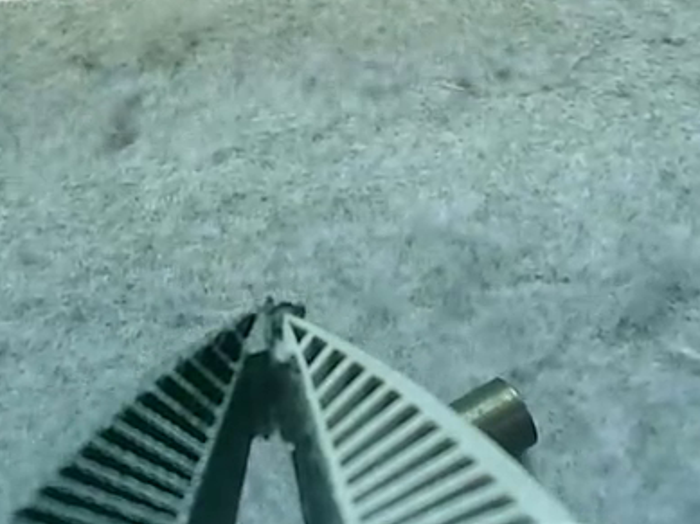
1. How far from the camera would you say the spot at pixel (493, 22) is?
0.294 metres
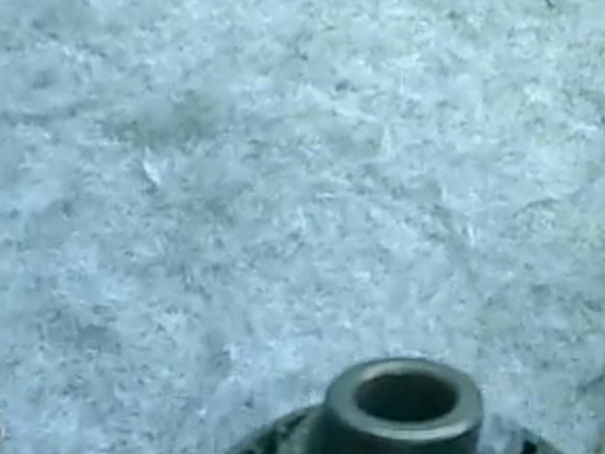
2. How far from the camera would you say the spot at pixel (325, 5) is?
0.290 metres
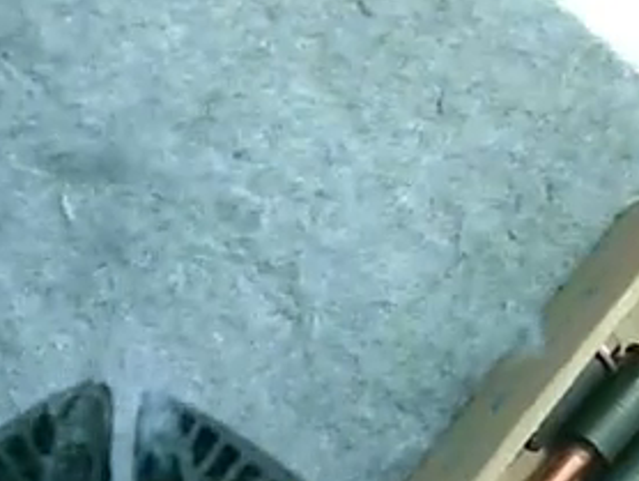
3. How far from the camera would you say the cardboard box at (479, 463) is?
0.293 metres
